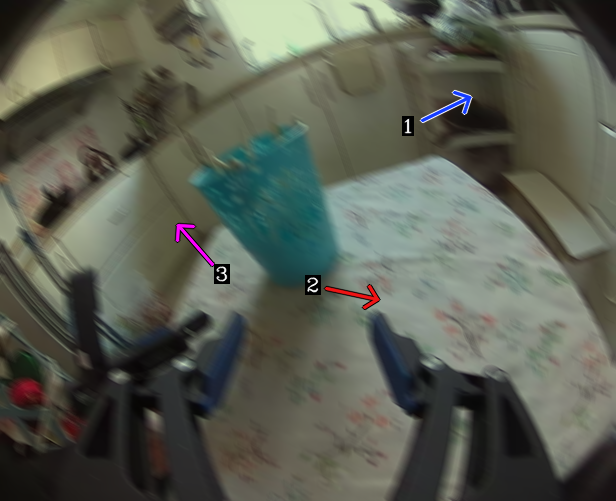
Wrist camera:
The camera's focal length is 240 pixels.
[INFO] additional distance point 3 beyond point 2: 116.4 centimetres.
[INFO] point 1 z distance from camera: 62.2 centimetres.
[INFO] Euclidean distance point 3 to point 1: 174.4 centimetres.
